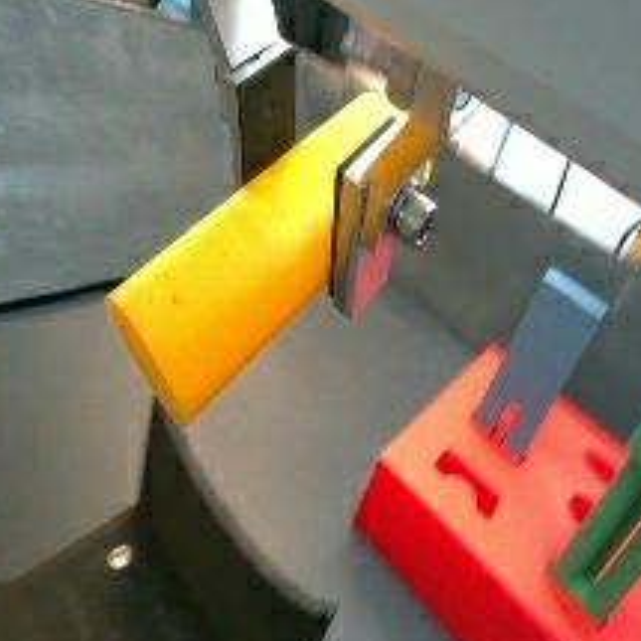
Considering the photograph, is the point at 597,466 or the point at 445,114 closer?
the point at 445,114

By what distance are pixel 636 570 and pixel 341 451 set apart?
0.189 metres

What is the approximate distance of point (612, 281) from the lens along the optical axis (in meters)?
0.501

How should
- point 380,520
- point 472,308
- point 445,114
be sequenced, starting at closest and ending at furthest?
point 445,114 < point 380,520 < point 472,308

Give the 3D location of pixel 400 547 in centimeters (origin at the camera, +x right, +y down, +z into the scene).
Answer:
(5.2, 11.0, 30.3)

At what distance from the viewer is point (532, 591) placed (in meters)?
0.269

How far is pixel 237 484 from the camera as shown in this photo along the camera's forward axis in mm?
308

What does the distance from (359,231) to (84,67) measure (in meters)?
0.399

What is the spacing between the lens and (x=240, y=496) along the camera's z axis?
0.990 feet

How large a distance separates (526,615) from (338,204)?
23.1 centimetres

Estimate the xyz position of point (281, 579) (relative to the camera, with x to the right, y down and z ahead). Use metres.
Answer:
(-0.017, 0.085, 0.201)

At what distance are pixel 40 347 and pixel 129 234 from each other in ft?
0.396

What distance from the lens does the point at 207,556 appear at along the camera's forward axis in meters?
0.224

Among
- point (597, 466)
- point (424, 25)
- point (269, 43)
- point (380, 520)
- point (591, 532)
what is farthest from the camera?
point (597, 466)

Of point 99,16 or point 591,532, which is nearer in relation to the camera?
point 591,532

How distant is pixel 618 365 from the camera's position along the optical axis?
499 mm

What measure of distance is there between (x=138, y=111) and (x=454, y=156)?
1.199ft

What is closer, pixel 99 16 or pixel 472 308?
pixel 99 16

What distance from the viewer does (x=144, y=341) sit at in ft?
0.339

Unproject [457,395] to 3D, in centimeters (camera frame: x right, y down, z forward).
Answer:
(11.1, 4.6, 38.7)

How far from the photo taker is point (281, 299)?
0.397 feet

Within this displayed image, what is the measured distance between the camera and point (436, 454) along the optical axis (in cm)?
32.3

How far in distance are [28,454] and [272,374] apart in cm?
19.5
